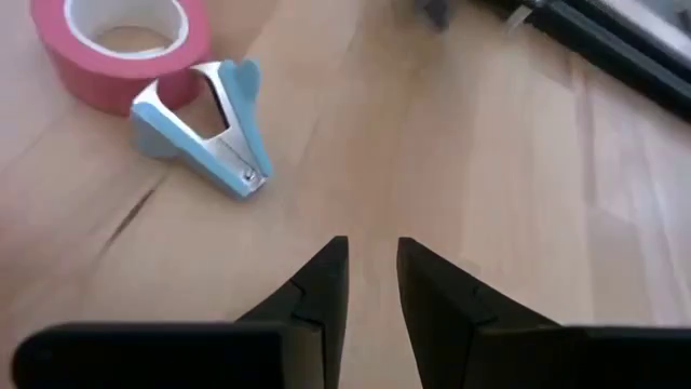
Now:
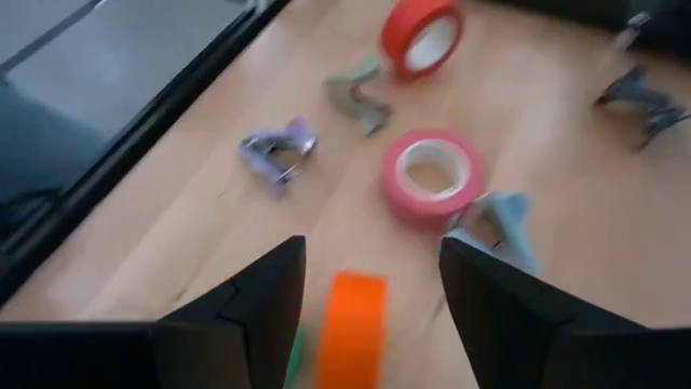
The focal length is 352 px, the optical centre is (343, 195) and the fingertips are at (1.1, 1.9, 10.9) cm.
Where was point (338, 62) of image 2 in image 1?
out of view
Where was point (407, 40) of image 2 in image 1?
out of view
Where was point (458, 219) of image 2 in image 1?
[154, 87]
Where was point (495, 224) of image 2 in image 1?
[218, 103]
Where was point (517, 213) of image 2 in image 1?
[247, 90]
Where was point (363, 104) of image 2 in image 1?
out of view
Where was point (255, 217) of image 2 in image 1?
out of view
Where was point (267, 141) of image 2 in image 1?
out of view
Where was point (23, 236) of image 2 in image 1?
out of view
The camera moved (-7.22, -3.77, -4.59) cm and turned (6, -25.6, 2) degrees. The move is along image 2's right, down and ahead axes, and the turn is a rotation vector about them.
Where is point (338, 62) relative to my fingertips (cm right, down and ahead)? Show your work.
Match in image 1: out of view, so can't triangulate
Depth by eye ≈ 30.0 cm
Right of the camera = (x - centre x) · depth / focal length = (338 - 343) · 30.0 / 352 = -0.4 cm
Down from the camera = (y - centre y) · depth / focal length = (62 - 195) · 30.0 / 352 = -11.3 cm
Offset = (right, down, depth) - fingertips = (-0.4, -11.3, 30.0) - (1.1, 1.9, 10.9) = (-1.5, -13.2, 19.1) cm
Between the fingers? no
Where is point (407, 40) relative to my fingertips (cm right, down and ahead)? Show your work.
Match in image 1: out of view, so can't triangulate
Depth by eye ≈ 24.6 cm
Right of the camera = (x - centre x) · depth / focal length = (407 - 343) · 24.6 / 352 = 4.5 cm
Down from the camera = (y - centre y) · depth / focal length = (40 - 195) · 24.6 / 352 = -10.8 cm
Offset = (right, down, depth) - fingertips = (4.5, -10.8, 24.6) - (1.1, 1.9, 10.9) = (3.4, -12.7, 13.7) cm
Between the fingers? no
